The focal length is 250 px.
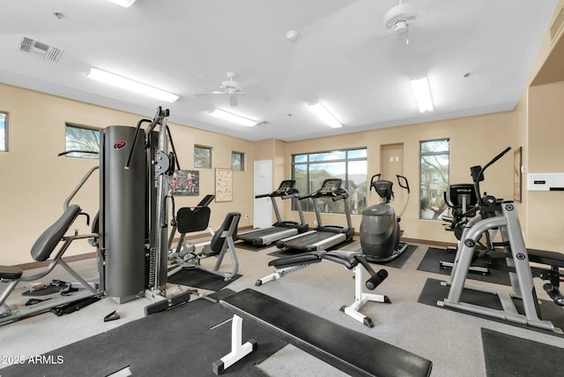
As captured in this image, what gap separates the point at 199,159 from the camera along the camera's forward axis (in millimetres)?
6766

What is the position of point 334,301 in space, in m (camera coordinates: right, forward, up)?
(0.62, 2.90, -1.32)

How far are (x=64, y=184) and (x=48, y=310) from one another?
2.73m

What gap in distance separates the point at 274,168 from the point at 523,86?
582 cm

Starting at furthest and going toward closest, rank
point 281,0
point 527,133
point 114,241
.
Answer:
point 527,133 > point 114,241 > point 281,0

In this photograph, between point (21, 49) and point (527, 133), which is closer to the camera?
point (21, 49)

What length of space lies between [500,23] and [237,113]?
435 centimetres

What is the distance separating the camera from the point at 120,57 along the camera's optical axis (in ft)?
10.4

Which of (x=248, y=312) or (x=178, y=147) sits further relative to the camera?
(x=178, y=147)

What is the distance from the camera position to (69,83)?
390 cm

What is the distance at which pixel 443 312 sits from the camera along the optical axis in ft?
8.66

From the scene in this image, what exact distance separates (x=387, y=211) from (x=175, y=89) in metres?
4.20

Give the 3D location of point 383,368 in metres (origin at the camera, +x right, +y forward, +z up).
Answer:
(0.49, 1.18, -0.86)

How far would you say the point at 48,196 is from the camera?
4324mm

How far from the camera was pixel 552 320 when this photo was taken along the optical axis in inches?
96.8

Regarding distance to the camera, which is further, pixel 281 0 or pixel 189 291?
pixel 189 291

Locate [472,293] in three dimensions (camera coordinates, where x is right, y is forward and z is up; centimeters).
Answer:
(240, 311, -132)

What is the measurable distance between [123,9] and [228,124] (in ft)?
12.8

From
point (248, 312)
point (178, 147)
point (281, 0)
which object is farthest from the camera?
point (178, 147)

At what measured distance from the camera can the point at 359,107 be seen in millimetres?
5035

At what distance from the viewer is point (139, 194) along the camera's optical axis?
2.95 m

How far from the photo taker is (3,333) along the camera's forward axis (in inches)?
89.2

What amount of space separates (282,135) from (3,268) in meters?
6.32
